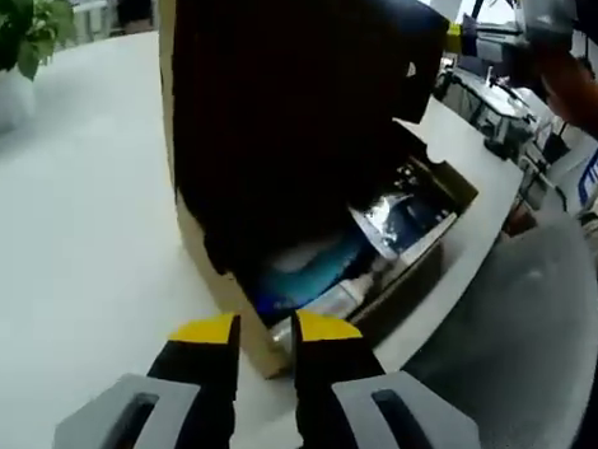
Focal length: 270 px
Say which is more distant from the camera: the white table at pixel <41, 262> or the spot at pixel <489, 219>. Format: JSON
{"value": "spot at pixel <489, 219>"}
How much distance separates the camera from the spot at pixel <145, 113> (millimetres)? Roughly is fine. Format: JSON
{"value_mm": 368}
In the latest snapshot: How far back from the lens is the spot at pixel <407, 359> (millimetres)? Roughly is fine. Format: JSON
{"value_mm": 227}
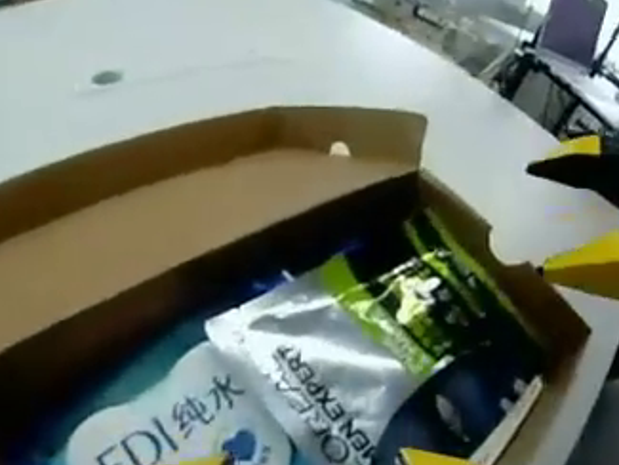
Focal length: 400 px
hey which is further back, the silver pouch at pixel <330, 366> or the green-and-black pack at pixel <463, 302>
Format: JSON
{"value": "green-and-black pack"}
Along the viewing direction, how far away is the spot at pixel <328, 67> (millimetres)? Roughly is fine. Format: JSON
{"value_mm": 580}
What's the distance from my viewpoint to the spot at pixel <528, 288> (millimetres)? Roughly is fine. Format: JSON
{"value_mm": 215}
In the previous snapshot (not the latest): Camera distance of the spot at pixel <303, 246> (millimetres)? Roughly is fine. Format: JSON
{"value_mm": 237}
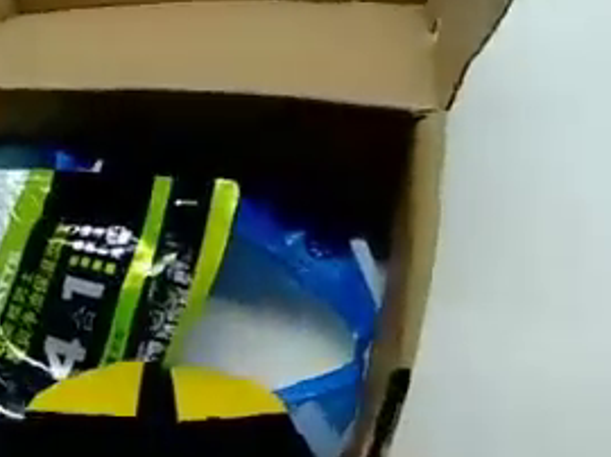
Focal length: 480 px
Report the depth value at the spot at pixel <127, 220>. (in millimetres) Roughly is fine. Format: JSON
{"value_mm": 139}
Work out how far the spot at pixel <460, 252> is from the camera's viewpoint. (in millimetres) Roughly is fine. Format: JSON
{"value_mm": 191}
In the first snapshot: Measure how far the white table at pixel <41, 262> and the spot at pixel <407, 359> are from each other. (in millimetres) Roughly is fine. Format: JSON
{"value_mm": 385}
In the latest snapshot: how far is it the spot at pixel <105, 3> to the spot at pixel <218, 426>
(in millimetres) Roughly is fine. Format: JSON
{"value_mm": 285}
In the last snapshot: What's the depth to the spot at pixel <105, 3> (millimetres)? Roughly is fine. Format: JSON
{"value_mm": 269}
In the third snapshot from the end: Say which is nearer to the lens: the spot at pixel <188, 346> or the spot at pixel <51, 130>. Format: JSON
{"value": "spot at pixel <188, 346>"}
